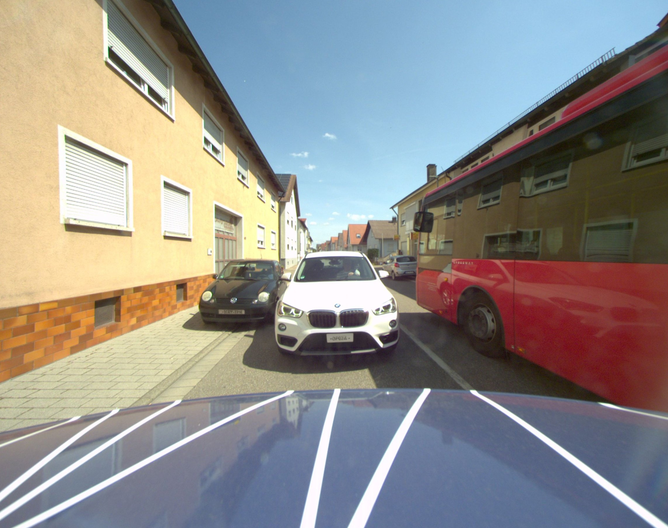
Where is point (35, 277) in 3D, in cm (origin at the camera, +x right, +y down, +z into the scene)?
(-398, 18, 362)

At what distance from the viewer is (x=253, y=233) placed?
1448 centimetres

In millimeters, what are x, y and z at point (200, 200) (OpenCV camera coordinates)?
(-4141, -1961, 8219)

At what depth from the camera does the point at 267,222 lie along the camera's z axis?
710 inches

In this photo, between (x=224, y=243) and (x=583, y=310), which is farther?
(x=224, y=243)

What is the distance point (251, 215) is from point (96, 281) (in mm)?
9986

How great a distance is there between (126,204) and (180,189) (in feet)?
6.76

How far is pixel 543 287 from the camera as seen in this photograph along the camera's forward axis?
274cm

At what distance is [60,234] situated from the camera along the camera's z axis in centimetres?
388

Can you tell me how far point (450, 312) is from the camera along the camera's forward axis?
4.74m

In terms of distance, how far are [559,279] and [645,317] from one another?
0.73 meters

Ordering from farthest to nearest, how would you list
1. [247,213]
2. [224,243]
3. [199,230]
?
[247,213] > [224,243] > [199,230]

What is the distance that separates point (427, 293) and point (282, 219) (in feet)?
74.4

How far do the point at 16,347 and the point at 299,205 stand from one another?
34.6 m

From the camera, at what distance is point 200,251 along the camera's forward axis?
27.2ft

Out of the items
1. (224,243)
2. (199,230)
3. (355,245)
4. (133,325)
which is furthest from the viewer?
(355,245)

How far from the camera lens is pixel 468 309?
4162 millimetres

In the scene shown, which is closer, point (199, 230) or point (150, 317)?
point (150, 317)

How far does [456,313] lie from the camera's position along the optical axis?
448cm

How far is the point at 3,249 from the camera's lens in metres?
3.25

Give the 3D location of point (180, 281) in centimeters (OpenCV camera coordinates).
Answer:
(-410, 47, 717)

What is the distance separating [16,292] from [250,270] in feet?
12.7

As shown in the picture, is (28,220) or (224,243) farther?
(224,243)
